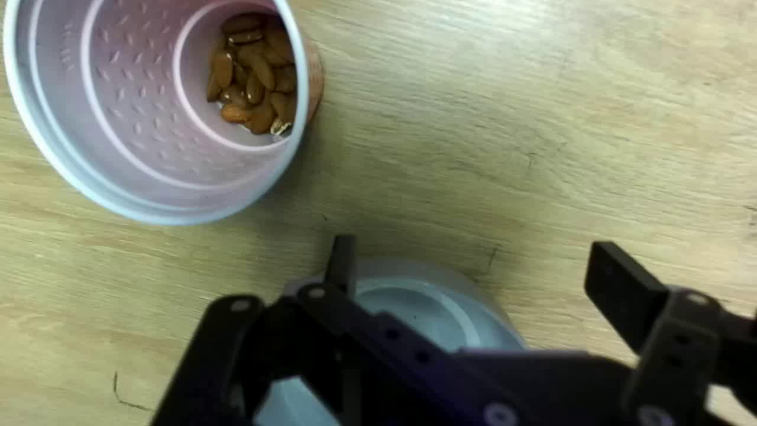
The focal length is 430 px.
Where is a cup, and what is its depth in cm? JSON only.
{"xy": [130, 119], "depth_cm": 17.6}
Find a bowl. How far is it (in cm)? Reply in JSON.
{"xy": [426, 314], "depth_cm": 26.3}
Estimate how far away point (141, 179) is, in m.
0.163
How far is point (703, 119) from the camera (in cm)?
23.8
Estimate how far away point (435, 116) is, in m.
0.245
